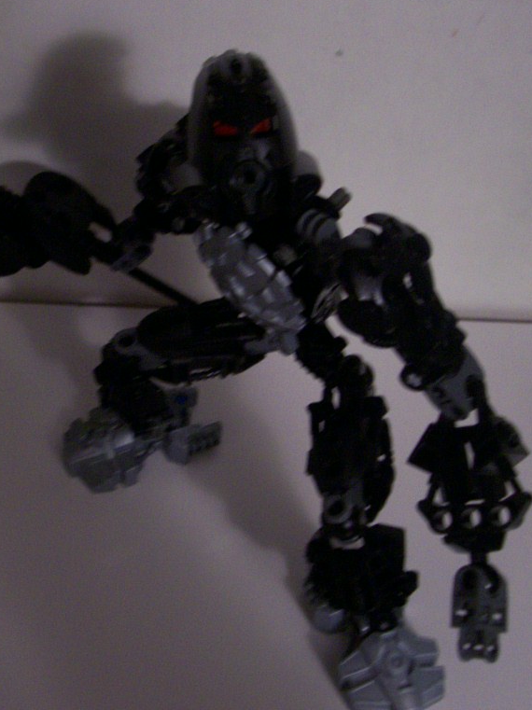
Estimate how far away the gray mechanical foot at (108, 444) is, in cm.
40.6
